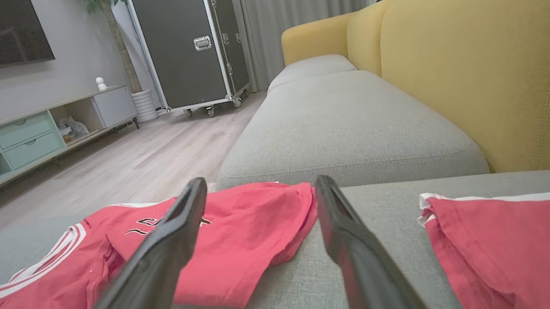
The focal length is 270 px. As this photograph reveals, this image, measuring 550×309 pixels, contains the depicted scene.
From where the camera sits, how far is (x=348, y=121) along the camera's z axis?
2.194 feet

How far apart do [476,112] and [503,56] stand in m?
0.126

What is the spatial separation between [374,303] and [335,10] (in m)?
3.607

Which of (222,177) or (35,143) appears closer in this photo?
(222,177)

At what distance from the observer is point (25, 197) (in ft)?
5.363

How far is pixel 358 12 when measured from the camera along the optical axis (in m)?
2.056

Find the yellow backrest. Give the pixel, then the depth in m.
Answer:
(496, 56), 0.506 m

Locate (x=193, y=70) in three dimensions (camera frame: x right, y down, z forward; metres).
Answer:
(-0.771, -0.789, 2.509)

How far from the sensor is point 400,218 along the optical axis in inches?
11.91

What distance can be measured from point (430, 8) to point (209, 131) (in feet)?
5.707

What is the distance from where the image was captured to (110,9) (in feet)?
9.294

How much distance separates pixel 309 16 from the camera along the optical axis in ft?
10.575

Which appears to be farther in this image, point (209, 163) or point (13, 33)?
point (13, 33)

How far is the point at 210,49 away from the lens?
241.7 centimetres

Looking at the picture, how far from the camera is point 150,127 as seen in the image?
9.129 ft

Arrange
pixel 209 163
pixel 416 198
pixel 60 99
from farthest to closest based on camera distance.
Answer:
pixel 60 99
pixel 209 163
pixel 416 198

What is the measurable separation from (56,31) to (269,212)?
10.388ft

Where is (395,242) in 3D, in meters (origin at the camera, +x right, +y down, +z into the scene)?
(0.116, 0.086, 0.264)
